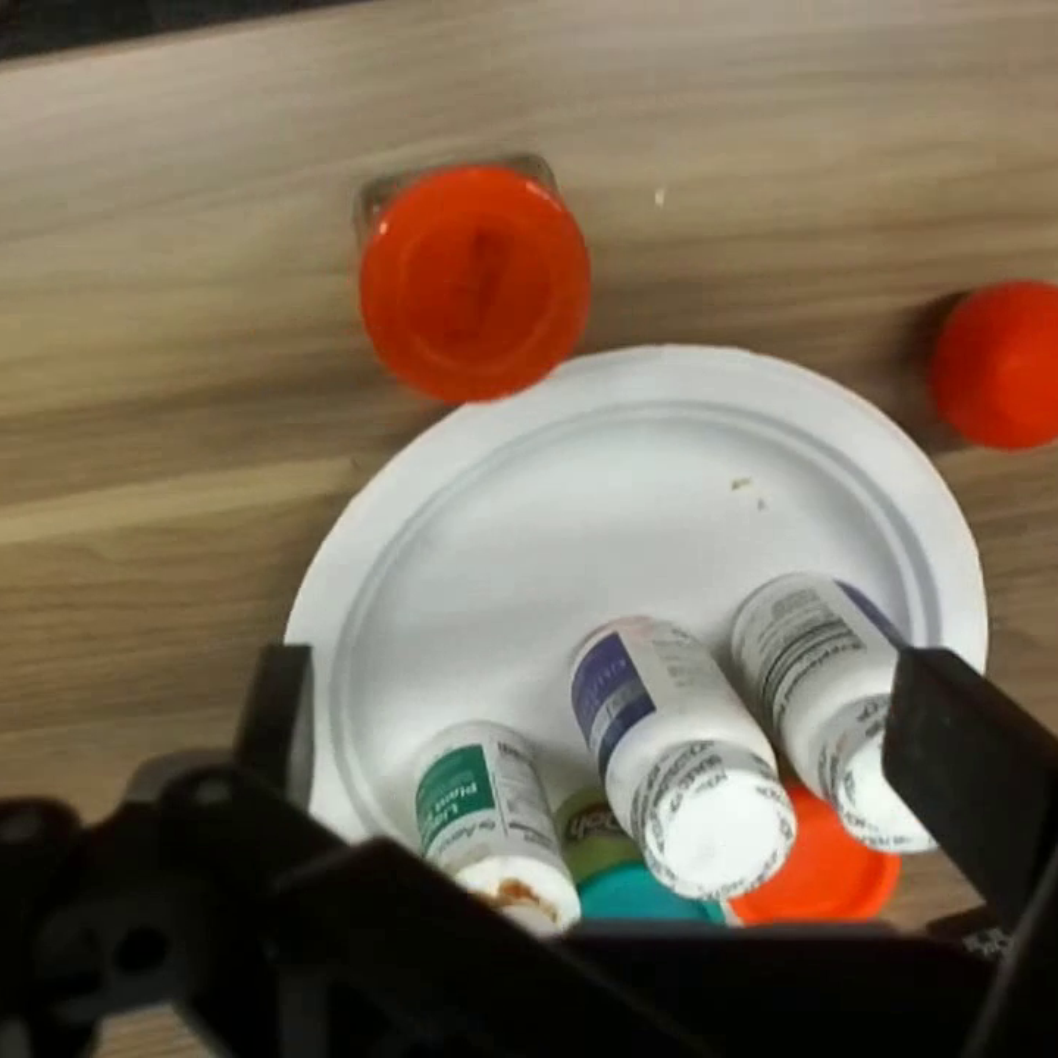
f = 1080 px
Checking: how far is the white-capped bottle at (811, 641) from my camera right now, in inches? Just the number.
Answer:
11.9
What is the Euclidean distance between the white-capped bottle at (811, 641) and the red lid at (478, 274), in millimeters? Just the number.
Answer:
165
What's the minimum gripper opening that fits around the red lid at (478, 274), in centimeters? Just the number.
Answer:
4.2
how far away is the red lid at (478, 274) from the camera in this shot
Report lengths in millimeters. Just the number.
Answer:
199
